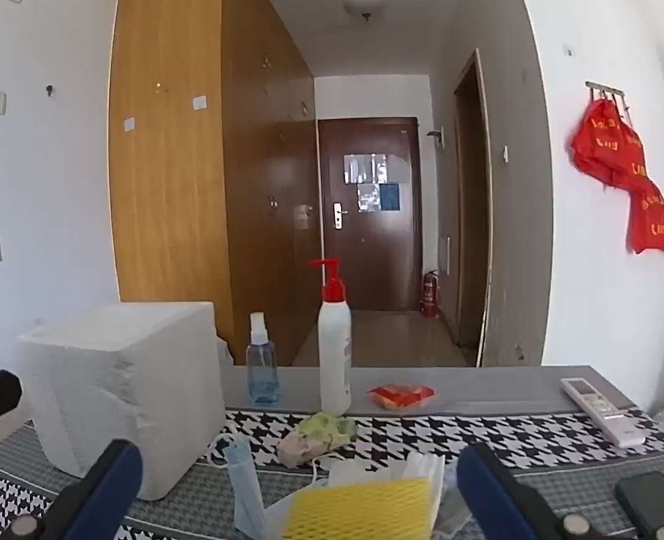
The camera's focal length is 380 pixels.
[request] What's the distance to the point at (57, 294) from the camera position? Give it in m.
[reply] 1.192 m
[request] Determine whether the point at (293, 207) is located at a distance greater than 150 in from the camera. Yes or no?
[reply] no
